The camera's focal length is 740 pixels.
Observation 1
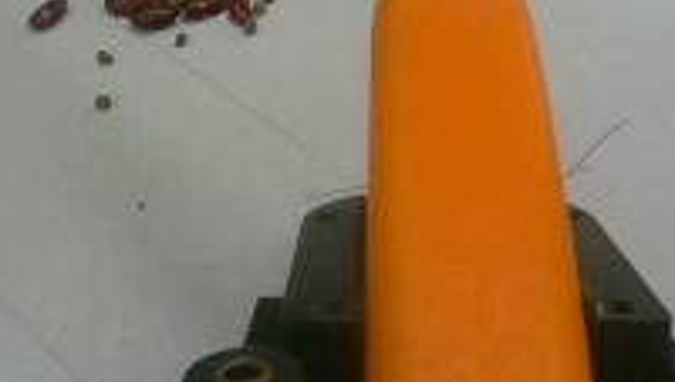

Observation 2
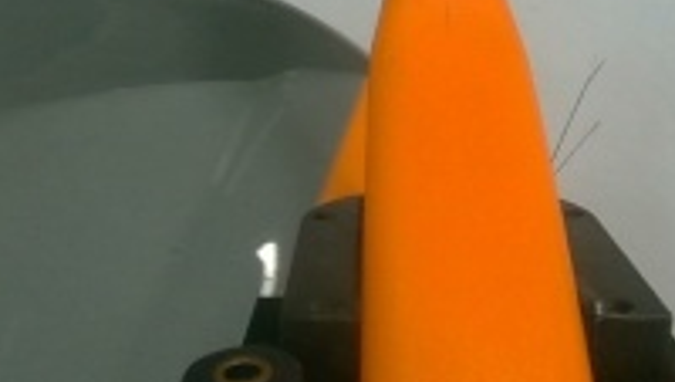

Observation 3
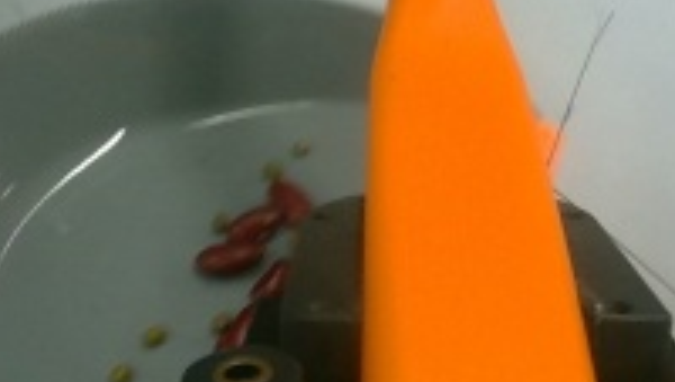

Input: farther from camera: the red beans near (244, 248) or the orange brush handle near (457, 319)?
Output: The red beans is farther.
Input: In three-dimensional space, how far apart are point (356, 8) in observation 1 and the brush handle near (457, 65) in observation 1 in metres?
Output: Around 0.181 m, point to point.
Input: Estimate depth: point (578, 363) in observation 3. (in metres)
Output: About 0.071 m from the camera.
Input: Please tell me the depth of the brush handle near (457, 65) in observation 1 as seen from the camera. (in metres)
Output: 0.096 m from the camera.
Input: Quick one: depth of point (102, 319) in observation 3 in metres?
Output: It's roughly 0.189 m from the lens.
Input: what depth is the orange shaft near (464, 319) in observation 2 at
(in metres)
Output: I'd say 0.074 m.
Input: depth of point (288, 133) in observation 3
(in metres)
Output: Close to 0.230 m.
